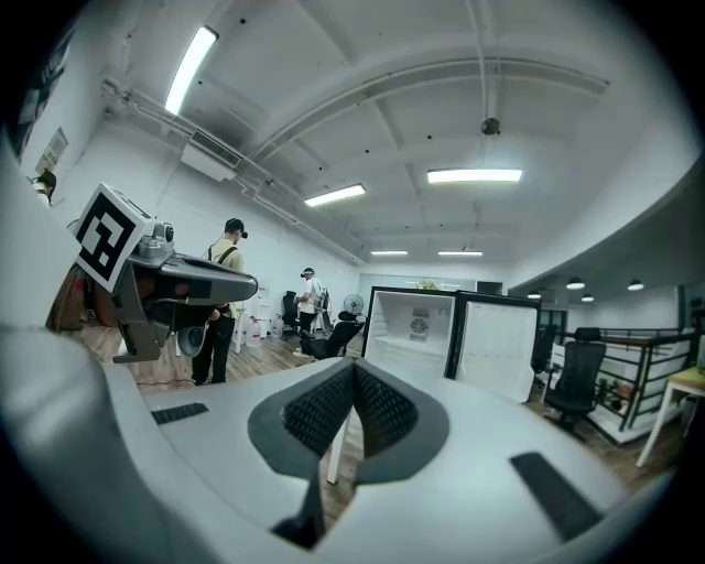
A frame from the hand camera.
### Distance between the fridge at 416,327 and pixel 346,241 please
From the fridge at 416,327 to pixel 346,241 it is 16.3 feet.

### Which sits further from the lens, pixel 275,172 or the fridge at 416,327?
Of the fridge at 416,327 and pixel 275,172, the camera is farther from pixel 275,172.

### Compute the depth of pixel 432,147 in camera coordinates.
Along the camera's viewing axis, pixel 432,147 is 7.0 feet out.

### Tell me which of pixel 246,350 and pixel 275,256 sits nearer to the lens.
Of the two, pixel 246,350 and pixel 275,256, the one nearest the camera is pixel 246,350.

### Of the two, pixel 336,377 and pixel 346,241, which one is farther back?
Of pixel 336,377 and pixel 346,241, the more remote from the camera is pixel 346,241.

### How far apart are pixel 275,172 and pixel 432,147 in real space, point to point?
In the real scene, pixel 275,172 and pixel 432,147 are separated by 10.0 feet, point to point.

### How far is pixel 407,297 from me, looking through this camera?
The scene depth at pixel 407,297 is 2.6 feet.

